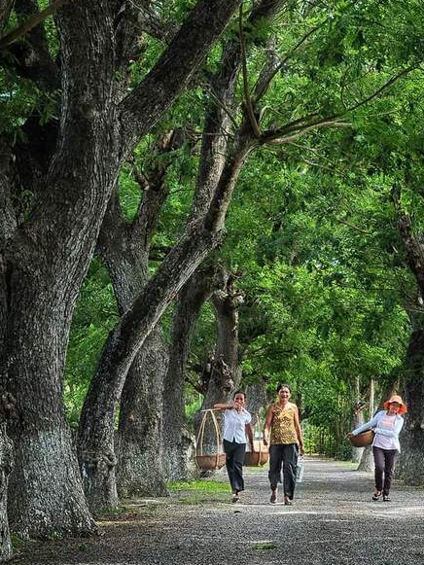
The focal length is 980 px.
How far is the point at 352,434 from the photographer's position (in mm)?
17296

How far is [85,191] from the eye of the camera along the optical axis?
9.88 m

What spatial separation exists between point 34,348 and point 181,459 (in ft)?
48.0

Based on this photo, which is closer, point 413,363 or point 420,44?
point 420,44

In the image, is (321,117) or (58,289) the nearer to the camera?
(58,289)

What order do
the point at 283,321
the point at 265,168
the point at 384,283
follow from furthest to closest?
the point at 283,321, the point at 384,283, the point at 265,168

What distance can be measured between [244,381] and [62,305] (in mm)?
23315

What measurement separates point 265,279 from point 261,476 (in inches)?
355

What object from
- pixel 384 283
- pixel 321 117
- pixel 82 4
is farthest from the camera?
pixel 384 283

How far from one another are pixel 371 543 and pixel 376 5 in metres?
5.91

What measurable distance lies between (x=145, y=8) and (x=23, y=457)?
617 cm

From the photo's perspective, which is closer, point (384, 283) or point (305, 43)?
point (305, 43)

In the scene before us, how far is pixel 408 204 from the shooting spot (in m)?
14.4

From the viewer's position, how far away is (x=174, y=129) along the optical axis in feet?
56.8

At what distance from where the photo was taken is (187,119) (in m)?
14.2

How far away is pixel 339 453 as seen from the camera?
5197 centimetres

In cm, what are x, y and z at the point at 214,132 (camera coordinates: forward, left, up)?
(1491, -4, 230)

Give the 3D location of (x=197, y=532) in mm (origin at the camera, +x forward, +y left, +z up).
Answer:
(11406, 156, -2859)

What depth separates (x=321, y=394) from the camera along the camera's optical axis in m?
49.9

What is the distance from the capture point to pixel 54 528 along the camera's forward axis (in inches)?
397

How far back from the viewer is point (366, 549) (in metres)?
9.69

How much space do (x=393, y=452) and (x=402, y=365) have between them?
29.4 feet

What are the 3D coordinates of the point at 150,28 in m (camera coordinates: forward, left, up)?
(13.32, 0.85, 3.49)
